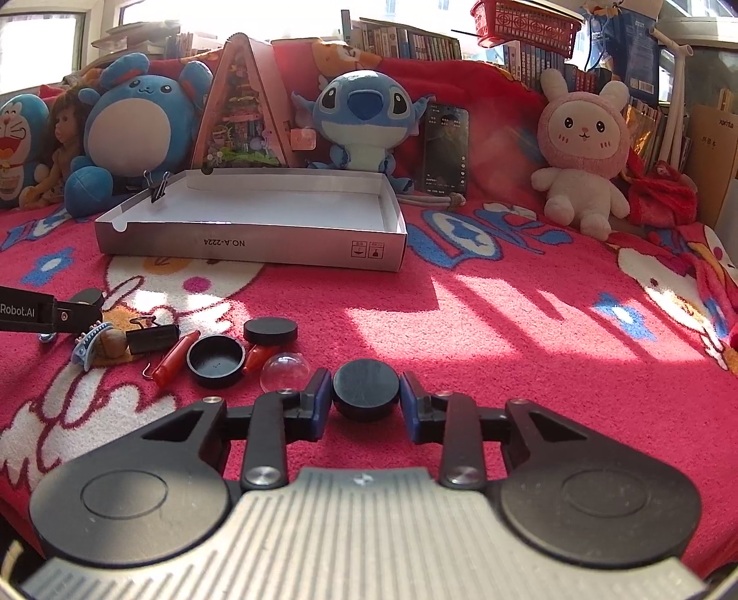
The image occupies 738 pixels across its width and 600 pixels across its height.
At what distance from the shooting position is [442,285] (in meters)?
0.281

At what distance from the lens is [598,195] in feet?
1.433

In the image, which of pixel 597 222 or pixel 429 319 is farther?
pixel 597 222

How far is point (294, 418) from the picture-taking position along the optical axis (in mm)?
96

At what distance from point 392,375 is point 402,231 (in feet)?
0.554

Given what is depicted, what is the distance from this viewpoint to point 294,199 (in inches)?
17.01

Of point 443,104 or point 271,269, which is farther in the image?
point 443,104

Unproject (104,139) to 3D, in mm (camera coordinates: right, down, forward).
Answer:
(-397, -237, 371)

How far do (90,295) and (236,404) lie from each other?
13.6cm

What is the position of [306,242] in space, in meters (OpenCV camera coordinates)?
(-0.047, -0.043, 0.274)

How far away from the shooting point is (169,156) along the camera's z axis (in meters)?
0.442

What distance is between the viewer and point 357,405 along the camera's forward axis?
0.130m

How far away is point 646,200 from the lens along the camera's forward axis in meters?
0.444

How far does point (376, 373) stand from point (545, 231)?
0.390m

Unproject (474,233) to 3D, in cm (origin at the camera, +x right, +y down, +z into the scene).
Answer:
(12.7, -7.1, 38.2)

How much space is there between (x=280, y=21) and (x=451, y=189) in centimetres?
59.6

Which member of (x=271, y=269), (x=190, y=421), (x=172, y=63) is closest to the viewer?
(x=190, y=421)

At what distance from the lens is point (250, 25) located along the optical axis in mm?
613

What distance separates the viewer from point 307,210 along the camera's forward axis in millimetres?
397

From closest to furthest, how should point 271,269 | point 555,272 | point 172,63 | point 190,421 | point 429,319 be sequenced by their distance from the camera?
point 190,421 → point 429,319 → point 271,269 → point 555,272 → point 172,63

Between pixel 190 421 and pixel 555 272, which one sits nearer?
pixel 190 421

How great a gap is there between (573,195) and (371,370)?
19.21 inches

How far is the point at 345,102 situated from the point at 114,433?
0.450m
